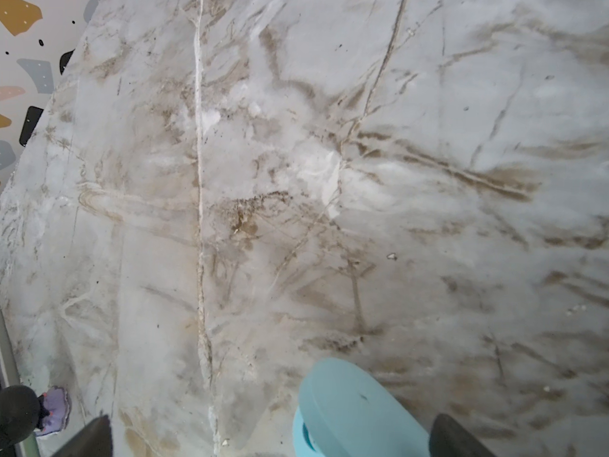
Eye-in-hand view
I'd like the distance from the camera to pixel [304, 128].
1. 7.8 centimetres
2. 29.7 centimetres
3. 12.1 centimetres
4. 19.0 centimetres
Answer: 4.
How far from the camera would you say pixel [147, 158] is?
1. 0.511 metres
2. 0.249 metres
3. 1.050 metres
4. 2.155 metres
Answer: 2.
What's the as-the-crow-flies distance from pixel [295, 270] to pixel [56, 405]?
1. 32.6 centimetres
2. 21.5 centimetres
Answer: 2.
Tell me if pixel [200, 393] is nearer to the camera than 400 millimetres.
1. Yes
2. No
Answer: 1.
